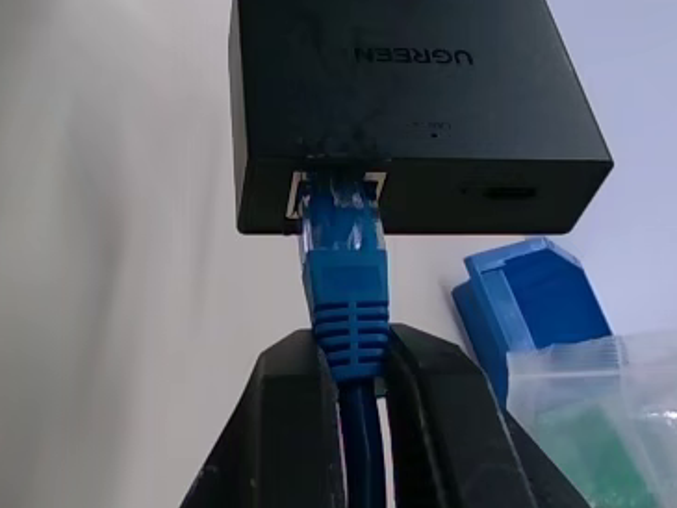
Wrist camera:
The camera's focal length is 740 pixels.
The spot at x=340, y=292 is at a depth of 98 mm.
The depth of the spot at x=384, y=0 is 134 mm.
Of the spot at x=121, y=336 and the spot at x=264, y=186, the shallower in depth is the spot at x=264, y=186.
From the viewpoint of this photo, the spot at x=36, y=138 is 230 mm away.
